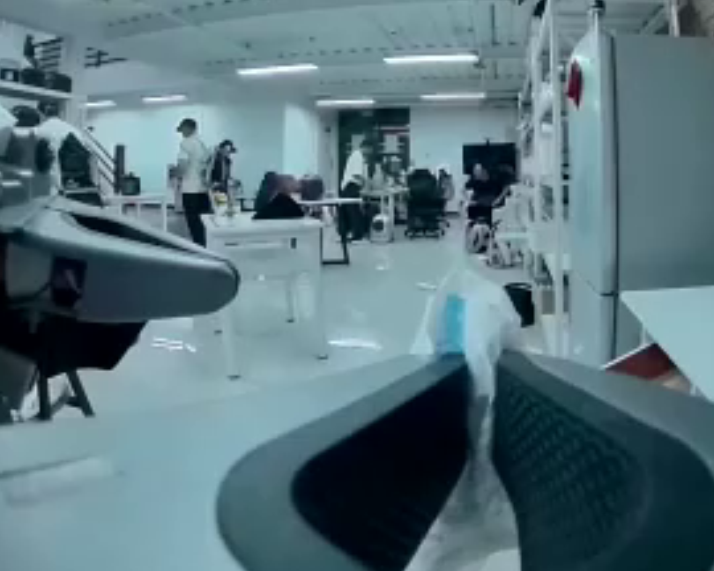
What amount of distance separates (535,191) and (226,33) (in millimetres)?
4002

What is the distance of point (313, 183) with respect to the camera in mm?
4316

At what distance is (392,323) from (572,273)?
159.6 cm

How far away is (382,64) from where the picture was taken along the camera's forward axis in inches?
154.43

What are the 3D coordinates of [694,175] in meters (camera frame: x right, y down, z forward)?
(0.981, -0.269, 0.875)

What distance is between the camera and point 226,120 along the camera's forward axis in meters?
4.62

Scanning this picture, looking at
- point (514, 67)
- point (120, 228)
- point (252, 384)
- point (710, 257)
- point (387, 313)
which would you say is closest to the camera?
point (120, 228)

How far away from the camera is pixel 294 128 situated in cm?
443.3

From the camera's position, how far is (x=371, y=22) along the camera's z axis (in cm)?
364.9

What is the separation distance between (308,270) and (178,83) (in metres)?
3.67

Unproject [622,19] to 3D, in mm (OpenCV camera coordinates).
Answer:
(1252, -1256, 1347)

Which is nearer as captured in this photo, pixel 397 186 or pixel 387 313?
pixel 387 313

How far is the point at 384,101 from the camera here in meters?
4.18

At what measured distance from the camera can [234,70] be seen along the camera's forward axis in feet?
14.10

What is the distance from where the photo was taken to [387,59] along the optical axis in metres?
3.78

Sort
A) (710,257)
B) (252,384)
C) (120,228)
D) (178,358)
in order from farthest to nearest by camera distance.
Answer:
(178,358) → (252,384) → (710,257) → (120,228)

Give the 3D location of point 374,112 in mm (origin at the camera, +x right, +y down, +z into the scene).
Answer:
(124, -1914, 4269)

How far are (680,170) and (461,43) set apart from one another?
3.46 metres

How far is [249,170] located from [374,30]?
214.1 cm

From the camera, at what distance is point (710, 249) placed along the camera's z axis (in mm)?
922

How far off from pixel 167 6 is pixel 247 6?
3.296 ft

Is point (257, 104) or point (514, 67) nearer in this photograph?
point (514, 67)
